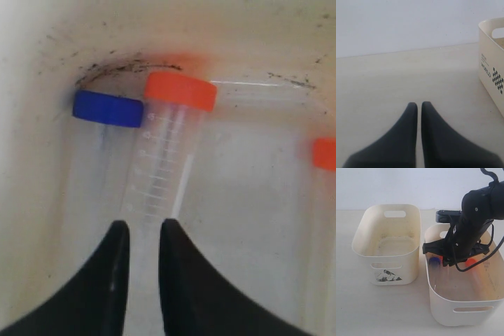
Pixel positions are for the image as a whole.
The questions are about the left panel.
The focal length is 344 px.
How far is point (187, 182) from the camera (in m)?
0.18
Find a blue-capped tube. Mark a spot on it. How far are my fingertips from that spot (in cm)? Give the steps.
Where the fingertips would meet: pixel (144, 244), depth ≈ 12.0 cm
Blue-capped tube: pixel (106, 108), depth ≈ 16.5 cm
Forward = object depth - fingertip depth = 16.5 - 12.0 = 4.5 cm
Right of the fingertips ≈ -1.9 cm
Down from the fingertips ≈ -5.3 cm
Distance = √(forward² + right² + down²) = √(4.5² + (-1.9)² + (-5.3)²) = 7.2 cm
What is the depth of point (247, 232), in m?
0.18
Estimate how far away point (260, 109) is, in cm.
17.7
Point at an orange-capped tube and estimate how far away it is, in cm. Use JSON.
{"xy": [164, 153], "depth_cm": 17.9}
